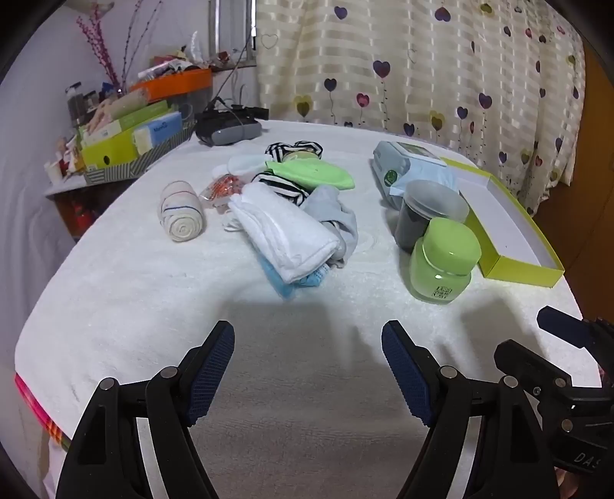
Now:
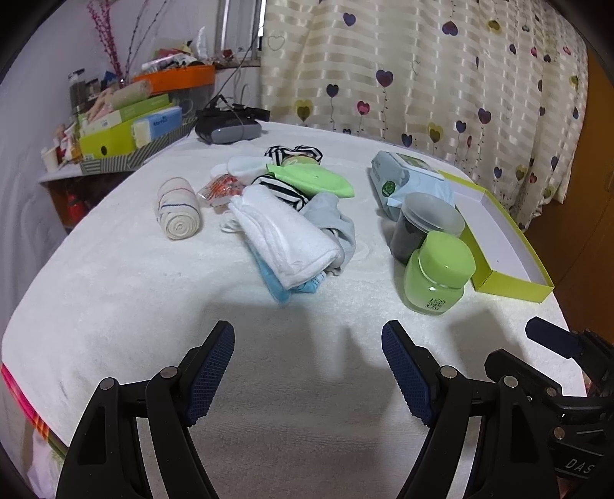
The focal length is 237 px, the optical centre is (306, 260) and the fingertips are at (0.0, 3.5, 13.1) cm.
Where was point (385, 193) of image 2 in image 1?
[387, 182]
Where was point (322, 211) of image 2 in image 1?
[323, 204]
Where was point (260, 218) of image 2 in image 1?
[259, 215]
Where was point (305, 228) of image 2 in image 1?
[304, 222]
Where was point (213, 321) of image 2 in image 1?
[215, 320]
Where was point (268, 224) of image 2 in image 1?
[267, 220]
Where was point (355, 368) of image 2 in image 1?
[361, 361]
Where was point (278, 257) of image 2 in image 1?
[277, 252]
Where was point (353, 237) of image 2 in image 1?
[354, 228]
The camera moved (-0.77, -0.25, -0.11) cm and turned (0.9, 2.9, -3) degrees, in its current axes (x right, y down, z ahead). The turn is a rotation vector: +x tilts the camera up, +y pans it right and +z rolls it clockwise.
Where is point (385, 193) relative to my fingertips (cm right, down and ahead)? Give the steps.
In image 1: (387, 182)
Lens distortion: small
With the camera's turn undone = (387, 182) rotated by (-0.9, -2.9, 3) degrees = (377, 191)
Parallax in x = 377 − 385 = -8 px, too small to triangulate
Estimated depth ≈ 29.3 cm
Right of the camera ≈ 10.5 cm
Down from the camera ≈ -9.0 cm
Offset = (right, down, depth) − fingertips = (10.5, -9.0, 29.3) − (0.0, 3.5, 13.1) = (10.5, -12.5, 16.2) cm
Between the fingers? no
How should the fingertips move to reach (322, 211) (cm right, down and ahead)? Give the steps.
In image 1: (323, 204)
Lens distortion: small
With the camera's turn undone = (323, 204) rotated by (-0.9, -2.9, 3) degrees = (314, 209)
Parallax in x = 314 − 322 = -8 px, too small to triangulate
Estimated depth ≈ 19.7 cm
Right of the camera = (x − centre x) × depth ÷ focal length = (322 − 306) × 19.7 ÷ 237 = 1.3 cm
Down from the camera = (y − centre y) × depth ÷ focal length = (211 − 260) × 19.7 ÷ 237 = -4.1 cm
Offset = (right, down, depth) − fingertips = (1.3, -4.1, 19.7) − (0.0, 3.5, 13.1) = (1.3, -7.6, 6.6) cm
Between the fingers? no
